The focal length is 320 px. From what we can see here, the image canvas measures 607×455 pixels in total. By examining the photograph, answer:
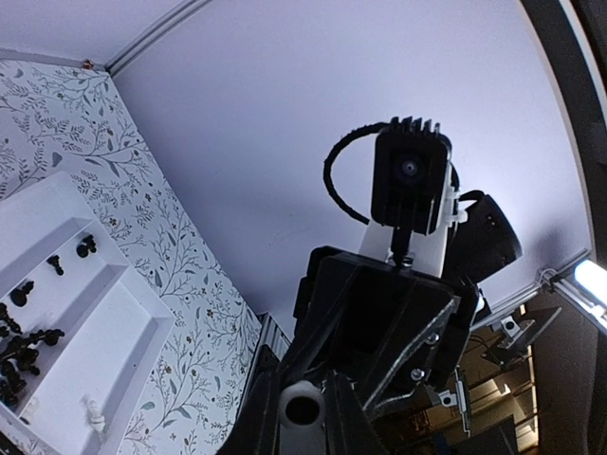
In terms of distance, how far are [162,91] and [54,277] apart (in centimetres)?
51.7

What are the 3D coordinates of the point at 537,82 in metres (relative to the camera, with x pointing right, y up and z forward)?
(0.566, 0.335, 0.583)

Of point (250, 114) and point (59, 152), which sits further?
point (250, 114)

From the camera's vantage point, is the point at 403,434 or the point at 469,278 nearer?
the point at 469,278

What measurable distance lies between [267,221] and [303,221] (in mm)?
82

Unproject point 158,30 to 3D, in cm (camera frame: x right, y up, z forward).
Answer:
(-32.4, 43.8, 60.0)

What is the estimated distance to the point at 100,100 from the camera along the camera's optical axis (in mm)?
528

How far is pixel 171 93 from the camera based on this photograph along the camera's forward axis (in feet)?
2.17

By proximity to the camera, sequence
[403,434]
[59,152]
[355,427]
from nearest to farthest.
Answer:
[355,427] → [59,152] → [403,434]

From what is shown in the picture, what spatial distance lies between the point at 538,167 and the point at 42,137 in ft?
3.28

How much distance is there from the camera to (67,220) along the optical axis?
1.160ft

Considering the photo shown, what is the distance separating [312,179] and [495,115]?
17.80 inches

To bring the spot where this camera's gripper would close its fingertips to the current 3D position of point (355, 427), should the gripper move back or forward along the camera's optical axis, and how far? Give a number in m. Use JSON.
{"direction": "back", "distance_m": 0.030}

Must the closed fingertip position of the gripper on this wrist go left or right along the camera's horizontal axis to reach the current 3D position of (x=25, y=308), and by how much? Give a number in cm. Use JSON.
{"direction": "left", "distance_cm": 28.9}

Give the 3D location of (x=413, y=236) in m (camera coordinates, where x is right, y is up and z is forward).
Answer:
(0.064, -0.008, 0.176)

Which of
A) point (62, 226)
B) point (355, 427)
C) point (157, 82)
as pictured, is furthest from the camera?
point (157, 82)

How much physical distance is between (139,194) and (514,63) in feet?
2.81

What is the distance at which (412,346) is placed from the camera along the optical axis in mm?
120

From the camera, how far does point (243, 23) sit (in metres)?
0.61

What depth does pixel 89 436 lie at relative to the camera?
0.24 meters

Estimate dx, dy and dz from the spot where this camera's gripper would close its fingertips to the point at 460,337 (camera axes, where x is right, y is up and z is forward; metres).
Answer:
(0.089, -0.013, 0.065)

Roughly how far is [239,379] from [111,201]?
0.39 meters

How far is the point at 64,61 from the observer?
459mm

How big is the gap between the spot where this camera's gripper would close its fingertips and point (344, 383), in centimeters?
1.8

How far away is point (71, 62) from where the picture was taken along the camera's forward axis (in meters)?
0.48

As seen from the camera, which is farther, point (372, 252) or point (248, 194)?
point (248, 194)

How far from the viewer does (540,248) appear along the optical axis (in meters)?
0.70
